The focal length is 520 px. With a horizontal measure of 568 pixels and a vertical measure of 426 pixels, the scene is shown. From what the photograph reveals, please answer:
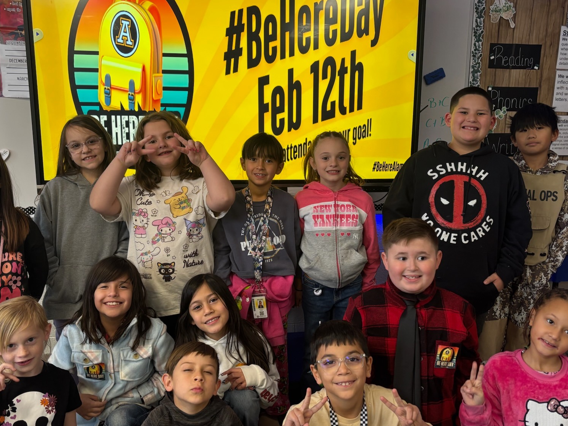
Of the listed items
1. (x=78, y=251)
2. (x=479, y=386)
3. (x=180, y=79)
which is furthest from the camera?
(x=180, y=79)

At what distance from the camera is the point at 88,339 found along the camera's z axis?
72.8 inches

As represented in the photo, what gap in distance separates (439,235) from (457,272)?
0.56ft

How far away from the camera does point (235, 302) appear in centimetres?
195

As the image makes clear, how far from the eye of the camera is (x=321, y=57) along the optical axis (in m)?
2.84

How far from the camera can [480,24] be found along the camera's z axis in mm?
3083

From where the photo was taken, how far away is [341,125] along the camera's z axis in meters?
2.89

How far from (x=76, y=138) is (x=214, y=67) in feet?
2.97

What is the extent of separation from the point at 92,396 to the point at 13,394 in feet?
1.26

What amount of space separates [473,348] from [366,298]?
41 cm

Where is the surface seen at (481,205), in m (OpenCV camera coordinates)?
(0.82, -0.03, 2.13)

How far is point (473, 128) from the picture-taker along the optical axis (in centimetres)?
214

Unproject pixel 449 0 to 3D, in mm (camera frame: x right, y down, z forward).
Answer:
(959, -1227, 3045)

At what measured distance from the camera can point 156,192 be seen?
2.11 meters

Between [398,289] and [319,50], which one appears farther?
[319,50]

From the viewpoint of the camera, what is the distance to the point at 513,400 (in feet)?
5.04

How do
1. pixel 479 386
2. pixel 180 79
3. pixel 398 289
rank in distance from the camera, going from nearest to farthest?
pixel 479 386 → pixel 398 289 → pixel 180 79

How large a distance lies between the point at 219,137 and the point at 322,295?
3.49ft

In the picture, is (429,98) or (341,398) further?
(429,98)

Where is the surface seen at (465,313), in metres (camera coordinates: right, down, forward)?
(0.62, 0.34, 1.73)

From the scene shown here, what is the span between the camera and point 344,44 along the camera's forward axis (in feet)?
9.31

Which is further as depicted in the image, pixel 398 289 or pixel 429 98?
pixel 429 98

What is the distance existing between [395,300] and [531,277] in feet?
3.50
